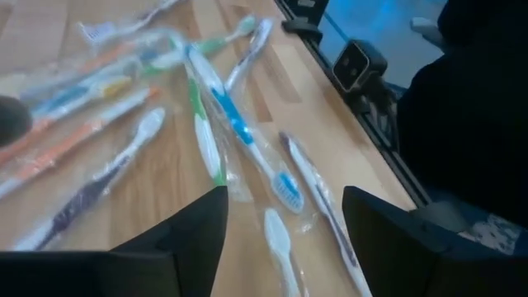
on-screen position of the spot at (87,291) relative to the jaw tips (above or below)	below
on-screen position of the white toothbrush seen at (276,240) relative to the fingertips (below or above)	below
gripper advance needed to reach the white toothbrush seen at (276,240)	3.8 cm
